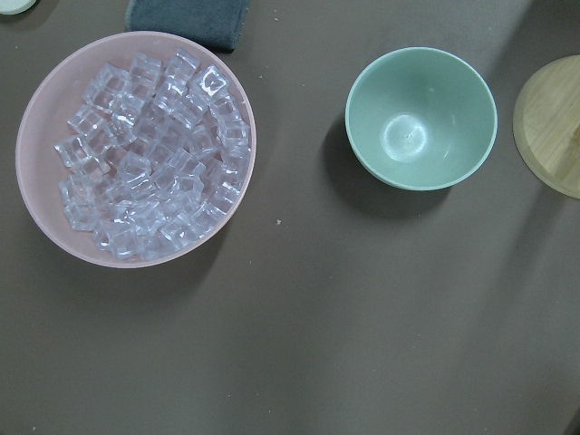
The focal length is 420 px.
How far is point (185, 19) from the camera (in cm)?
44.8
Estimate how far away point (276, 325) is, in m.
0.404
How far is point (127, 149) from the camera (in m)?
0.394
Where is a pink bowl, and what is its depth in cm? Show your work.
Location: (55, 101)
Edges: (16, 149), (255, 149)
Size in pixels = 255 − 16 = 239 px
True size ≈ 19.5 cm
Depth = focal length × true size / size in pixels = 420 × 19.5 / 239 = 34.3 cm
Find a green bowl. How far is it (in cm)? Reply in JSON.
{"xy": [421, 113], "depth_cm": 41.8}
